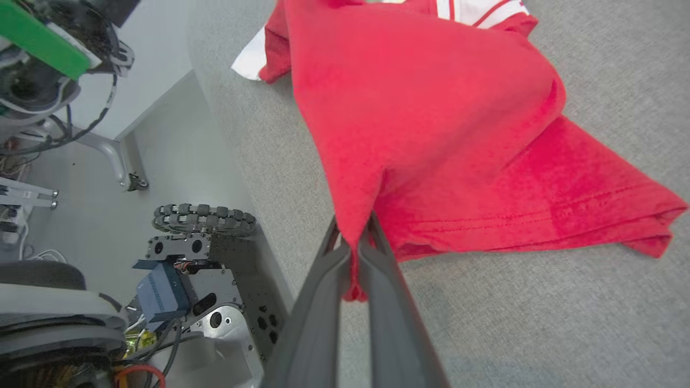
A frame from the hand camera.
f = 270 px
### Okay, pixel (468, 155) versus pixel (309, 159): which one's closer to the camera?
Options: pixel (309, 159) | pixel (468, 155)
pixel (468, 155)

### Which one is closer up, pixel (314, 175) or pixel (502, 149)?
Options: pixel (502, 149) | pixel (314, 175)
pixel (502, 149)

### Please tell me whether pixel (621, 296) or pixel (234, 108) is farther from the camera.
Options: pixel (621, 296) | pixel (234, 108)
pixel (234, 108)

